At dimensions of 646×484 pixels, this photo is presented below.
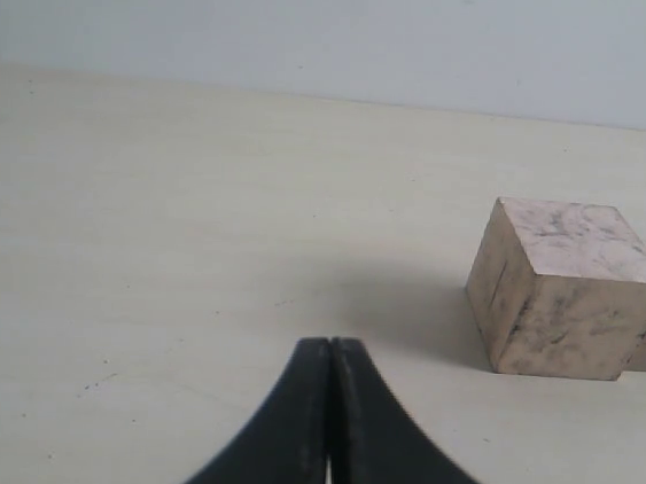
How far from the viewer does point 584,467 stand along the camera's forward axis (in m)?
0.29

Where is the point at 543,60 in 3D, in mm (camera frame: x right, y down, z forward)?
(245, -202, 625)

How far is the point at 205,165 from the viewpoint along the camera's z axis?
1.694ft

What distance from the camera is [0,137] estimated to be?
531 mm

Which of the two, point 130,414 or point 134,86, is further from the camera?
point 134,86

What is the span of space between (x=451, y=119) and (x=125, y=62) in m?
0.38

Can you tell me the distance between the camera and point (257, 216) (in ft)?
1.50

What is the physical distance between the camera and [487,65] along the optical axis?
0.63m

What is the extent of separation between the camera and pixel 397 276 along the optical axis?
407mm

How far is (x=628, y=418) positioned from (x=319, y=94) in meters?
0.47

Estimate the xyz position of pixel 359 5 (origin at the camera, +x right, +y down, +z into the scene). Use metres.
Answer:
(0.039, -0.253, 0.599)

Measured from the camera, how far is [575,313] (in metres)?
0.31

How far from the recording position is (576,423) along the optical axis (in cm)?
31.5

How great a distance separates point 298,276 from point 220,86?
35.0 cm

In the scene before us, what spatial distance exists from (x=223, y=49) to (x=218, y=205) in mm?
256

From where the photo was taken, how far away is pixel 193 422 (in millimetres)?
300

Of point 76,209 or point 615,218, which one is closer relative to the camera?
point 615,218

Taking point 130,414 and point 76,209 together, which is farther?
point 76,209

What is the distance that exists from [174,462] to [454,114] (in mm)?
512

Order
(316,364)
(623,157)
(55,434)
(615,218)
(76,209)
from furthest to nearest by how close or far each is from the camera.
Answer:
(623,157) > (76,209) > (615,218) > (55,434) > (316,364)

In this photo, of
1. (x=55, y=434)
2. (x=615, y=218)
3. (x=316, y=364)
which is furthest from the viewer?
(x=615, y=218)

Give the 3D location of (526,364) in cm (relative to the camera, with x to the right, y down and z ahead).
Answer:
(11.9, 7.2, 33.4)

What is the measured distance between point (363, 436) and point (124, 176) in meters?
0.46
